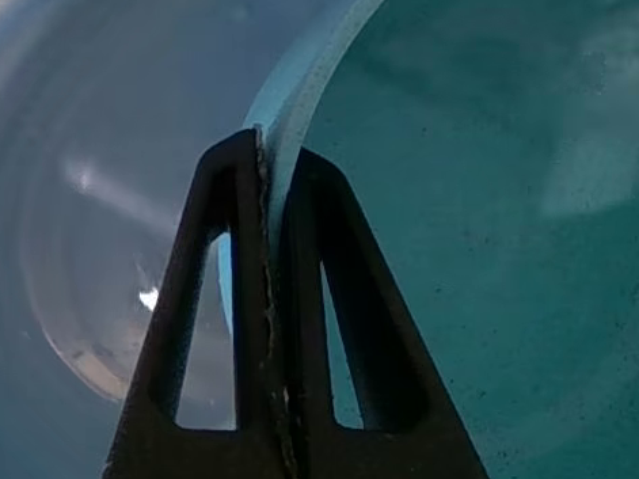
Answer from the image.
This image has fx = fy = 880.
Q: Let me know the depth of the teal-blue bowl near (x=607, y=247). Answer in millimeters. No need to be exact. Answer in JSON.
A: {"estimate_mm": 186}
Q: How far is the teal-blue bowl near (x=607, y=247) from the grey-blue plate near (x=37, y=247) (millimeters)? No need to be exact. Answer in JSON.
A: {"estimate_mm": 122}
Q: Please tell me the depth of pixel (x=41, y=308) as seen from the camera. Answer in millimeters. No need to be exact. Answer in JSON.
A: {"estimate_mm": 208}
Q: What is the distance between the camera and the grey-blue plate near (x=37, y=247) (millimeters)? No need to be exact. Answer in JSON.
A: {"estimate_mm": 199}
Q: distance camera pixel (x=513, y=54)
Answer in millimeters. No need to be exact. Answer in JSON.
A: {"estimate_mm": 167}
